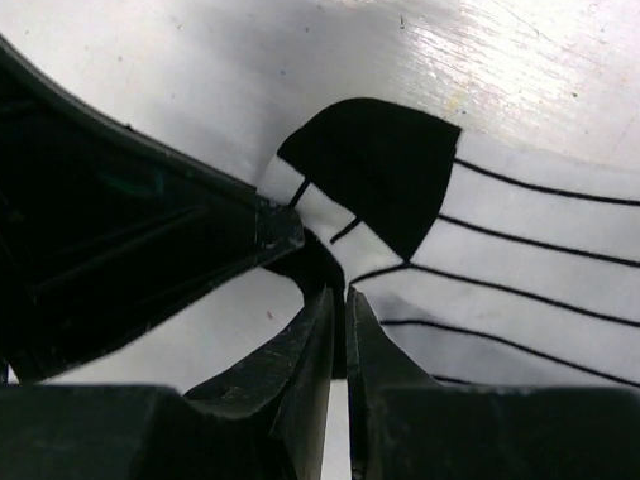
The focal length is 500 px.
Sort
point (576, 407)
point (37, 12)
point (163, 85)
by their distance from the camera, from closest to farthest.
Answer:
point (576, 407) → point (163, 85) → point (37, 12)

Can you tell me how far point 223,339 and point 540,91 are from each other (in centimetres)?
15.3

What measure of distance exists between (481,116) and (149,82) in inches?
5.55

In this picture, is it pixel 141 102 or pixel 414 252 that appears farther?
pixel 141 102

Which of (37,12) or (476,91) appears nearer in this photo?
(476,91)

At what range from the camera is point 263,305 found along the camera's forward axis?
20.0cm

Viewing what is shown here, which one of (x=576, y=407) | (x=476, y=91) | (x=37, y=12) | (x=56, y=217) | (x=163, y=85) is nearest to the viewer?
(x=576, y=407)

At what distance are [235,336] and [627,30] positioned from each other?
6.81 inches

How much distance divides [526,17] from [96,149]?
0.12 metres

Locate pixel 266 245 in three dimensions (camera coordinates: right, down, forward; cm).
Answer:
(-1.7, 0.2, 16.0)

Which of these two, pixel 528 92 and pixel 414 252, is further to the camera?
pixel 414 252

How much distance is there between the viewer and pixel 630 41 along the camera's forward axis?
12.9cm

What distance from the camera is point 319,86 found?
0.18 metres

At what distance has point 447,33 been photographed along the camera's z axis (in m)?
0.15

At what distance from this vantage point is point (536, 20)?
0.14 m

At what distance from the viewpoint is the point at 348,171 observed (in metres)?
0.17

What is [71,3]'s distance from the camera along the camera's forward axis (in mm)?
234

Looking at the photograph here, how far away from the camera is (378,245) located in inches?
6.72

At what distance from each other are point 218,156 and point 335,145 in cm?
5.5

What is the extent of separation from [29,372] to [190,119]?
118 millimetres

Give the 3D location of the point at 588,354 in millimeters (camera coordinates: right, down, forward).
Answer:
(81, 34, 143)

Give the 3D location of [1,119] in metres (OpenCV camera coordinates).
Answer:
(-0.069, -0.026, 0.112)

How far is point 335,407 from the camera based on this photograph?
188mm
